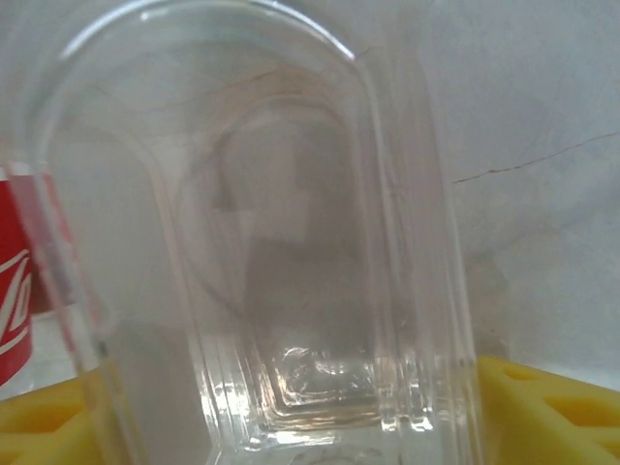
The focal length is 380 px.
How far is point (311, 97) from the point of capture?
92 mm

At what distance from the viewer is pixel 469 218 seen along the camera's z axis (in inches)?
3.67

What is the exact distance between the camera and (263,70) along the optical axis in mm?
92

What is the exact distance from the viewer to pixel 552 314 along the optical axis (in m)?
0.095

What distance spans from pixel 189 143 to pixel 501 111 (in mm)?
76

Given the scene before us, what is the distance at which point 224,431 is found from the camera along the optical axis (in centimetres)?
10.8

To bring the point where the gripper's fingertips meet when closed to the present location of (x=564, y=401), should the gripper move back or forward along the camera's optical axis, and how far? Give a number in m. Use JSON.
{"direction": "back", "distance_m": 0.024}

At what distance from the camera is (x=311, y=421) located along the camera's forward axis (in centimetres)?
10.5

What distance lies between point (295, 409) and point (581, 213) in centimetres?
8.9

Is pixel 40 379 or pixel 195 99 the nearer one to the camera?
pixel 195 99

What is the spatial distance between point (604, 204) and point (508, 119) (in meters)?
0.031

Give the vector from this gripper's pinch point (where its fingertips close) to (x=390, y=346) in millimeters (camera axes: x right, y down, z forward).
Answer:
(21, -5, 8)

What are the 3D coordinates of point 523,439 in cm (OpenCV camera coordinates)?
(3.8, 3.6, 6.6)

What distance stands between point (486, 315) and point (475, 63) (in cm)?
6.1

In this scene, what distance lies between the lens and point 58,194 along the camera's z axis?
10.1 cm

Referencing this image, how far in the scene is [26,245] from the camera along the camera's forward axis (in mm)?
93

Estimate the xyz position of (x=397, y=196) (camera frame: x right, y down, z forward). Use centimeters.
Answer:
(2.3, -0.9, 9.4)

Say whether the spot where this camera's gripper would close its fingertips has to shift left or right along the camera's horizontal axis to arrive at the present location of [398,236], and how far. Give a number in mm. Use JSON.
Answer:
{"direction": "right", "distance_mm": 22}

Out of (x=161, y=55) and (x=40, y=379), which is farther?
(x=40, y=379)

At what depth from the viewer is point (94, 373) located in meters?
0.106

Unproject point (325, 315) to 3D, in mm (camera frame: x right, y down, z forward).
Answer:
(5, 22, 102)

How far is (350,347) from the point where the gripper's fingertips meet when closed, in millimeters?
15

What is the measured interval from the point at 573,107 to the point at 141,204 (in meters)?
0.108
